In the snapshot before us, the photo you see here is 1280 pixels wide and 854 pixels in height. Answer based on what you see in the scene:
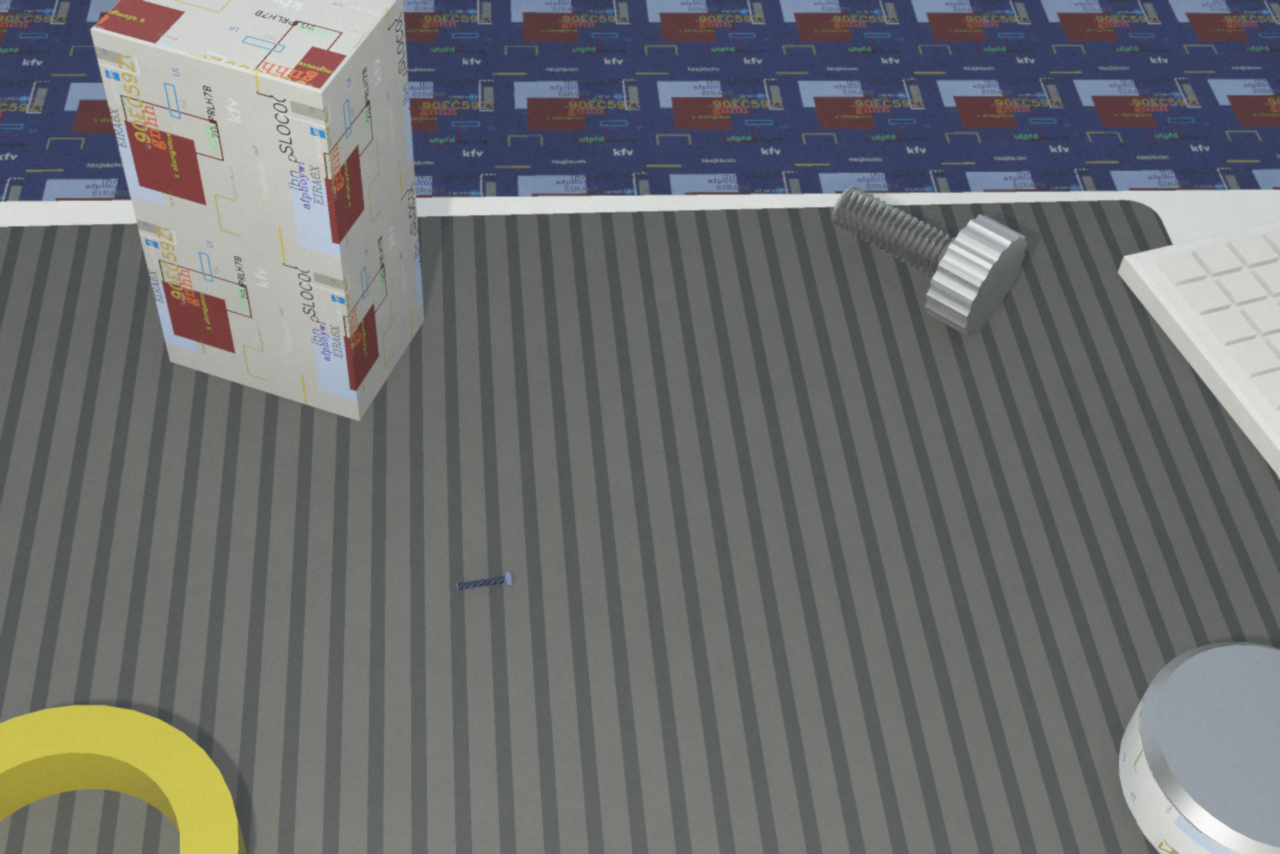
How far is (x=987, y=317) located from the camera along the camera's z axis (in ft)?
2.311

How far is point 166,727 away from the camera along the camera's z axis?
53.0 cm

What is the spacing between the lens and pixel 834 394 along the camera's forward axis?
676mm

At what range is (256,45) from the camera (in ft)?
1.780

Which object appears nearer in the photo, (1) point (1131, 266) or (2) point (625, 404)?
(2) point (625, 404)

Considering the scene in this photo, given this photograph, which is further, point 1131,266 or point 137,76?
point 1131,266

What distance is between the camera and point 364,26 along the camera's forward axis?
0.553m

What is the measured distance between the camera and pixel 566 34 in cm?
208.3

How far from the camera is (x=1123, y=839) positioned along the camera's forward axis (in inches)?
21.60

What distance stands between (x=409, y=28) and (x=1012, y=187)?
0.784 m

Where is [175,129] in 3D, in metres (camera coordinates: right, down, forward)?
(-0.162, -0.104, 0.566)

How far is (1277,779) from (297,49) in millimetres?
402

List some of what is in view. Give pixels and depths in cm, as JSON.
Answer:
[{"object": "box", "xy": [272, 186], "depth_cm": 56.9}]

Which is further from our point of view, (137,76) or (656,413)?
(656,413)

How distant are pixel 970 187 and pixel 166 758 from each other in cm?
155.6

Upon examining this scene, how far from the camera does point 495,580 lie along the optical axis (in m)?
0.601

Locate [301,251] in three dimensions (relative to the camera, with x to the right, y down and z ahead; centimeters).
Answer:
(-12.3, -6.4, 58.9)

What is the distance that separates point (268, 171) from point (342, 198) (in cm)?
2.7
